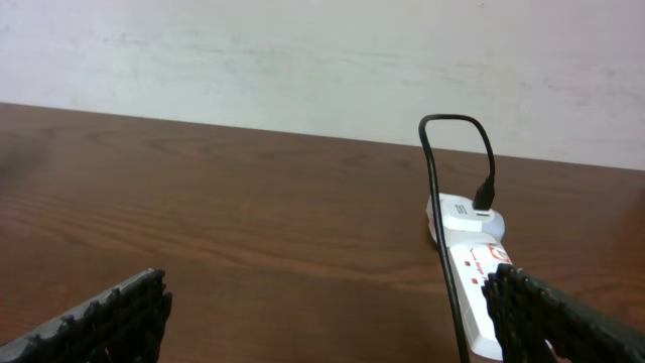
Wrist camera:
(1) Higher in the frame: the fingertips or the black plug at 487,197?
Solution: In the frame, the black plug at 487,197 appears higher than the fingertips.
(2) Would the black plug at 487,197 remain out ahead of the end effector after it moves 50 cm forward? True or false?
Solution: False
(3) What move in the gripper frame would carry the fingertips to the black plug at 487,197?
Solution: Using the gripper's own axes, the move from the fingertips to the black plug at 487,197 is 16.8 cm to the right, 8.1 cm down and 22.2 cm forward.
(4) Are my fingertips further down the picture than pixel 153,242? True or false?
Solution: True.
